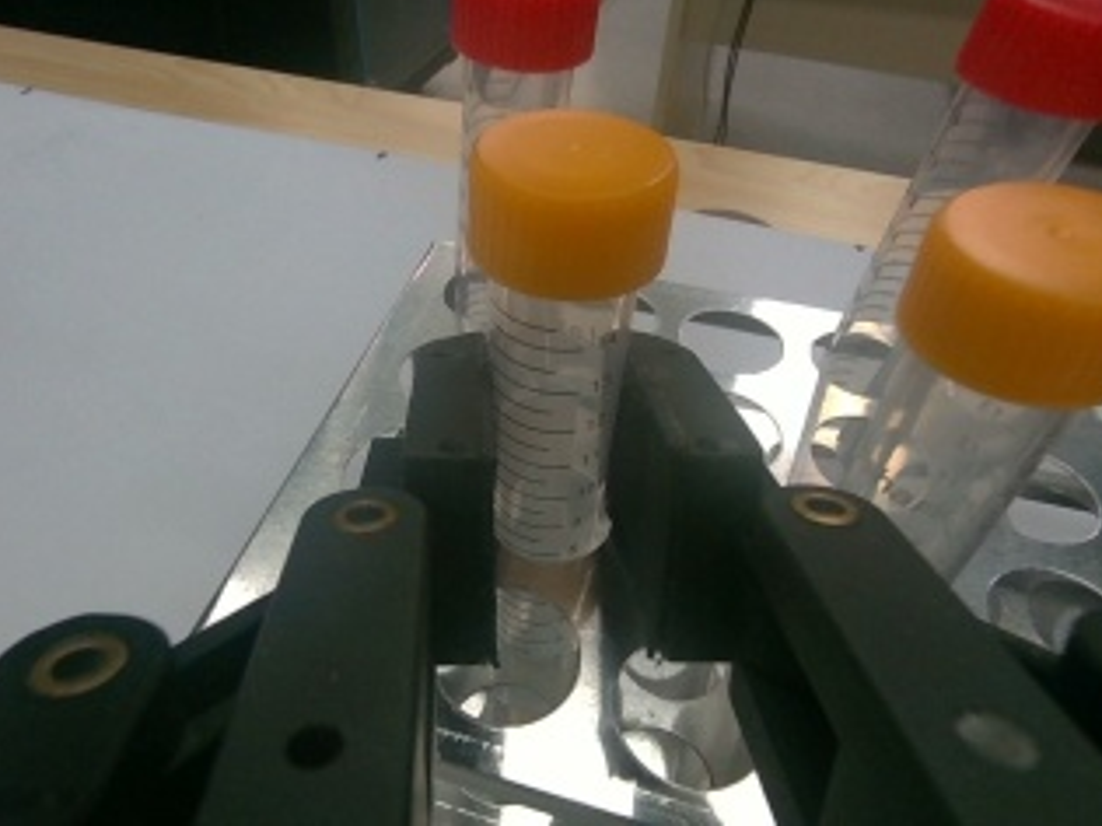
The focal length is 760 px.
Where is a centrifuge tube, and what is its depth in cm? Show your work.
Location: (1054, 274)
Edge pixels: (914, 274), (1068, 411)
Apparent size = √((1068 - 914)² + (411 - 274)²) = 206 px
Actual size ≈ 1.8 cm
Depth = focal length × actual size / apparent size = 760 × 1.8 / 206 = 6.6 cm
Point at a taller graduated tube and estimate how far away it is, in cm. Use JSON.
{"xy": [571, 169], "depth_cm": 6.5}
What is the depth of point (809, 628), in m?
0.06
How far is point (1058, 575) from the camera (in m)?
0.10
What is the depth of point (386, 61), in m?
1.60
